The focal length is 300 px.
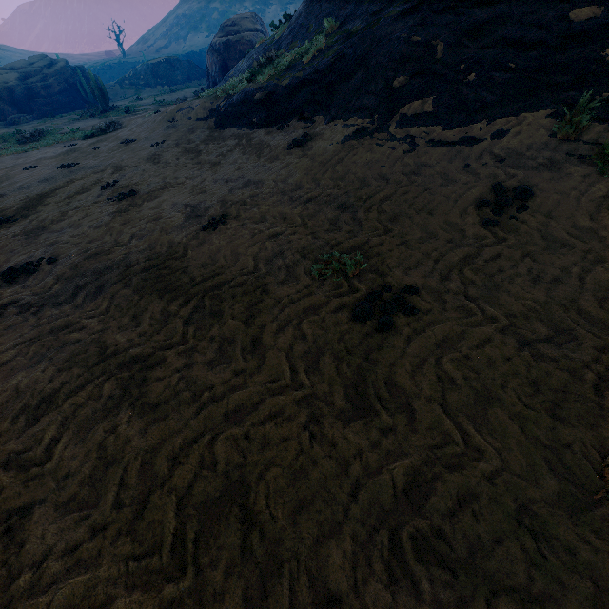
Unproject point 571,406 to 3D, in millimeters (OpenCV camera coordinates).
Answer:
(1950, 747, 2225)

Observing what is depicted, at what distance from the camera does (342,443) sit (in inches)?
87.4

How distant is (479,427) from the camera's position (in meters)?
2.21

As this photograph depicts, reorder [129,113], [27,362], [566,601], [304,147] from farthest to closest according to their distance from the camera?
[129,113], [304,147], [27,362], [566,601]

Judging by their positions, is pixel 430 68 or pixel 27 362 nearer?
pixel 27 362

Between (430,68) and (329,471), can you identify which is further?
(430,68)

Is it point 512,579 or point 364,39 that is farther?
point 364,39

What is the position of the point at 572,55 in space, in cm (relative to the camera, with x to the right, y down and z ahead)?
(443, -411, 503)

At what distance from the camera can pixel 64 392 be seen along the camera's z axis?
2.86 metres

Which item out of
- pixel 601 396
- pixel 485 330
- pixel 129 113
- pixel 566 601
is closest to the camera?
pixel 566 601

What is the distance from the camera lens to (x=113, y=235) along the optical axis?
5.76m

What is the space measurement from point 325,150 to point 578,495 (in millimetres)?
7097

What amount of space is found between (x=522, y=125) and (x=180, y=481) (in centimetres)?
675

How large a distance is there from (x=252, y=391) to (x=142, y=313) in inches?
80.1

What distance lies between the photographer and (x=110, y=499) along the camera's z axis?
2023mm

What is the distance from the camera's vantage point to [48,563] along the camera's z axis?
174 centimetres

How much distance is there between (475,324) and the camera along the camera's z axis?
116 inches

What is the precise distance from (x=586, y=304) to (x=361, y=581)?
3.08m

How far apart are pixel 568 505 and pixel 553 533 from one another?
21 cm

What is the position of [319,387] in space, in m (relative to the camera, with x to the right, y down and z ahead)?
(0.13, 0.72, 2.62)

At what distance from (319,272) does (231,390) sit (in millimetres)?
1913

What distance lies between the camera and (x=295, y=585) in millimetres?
1632

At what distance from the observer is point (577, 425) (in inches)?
83.2
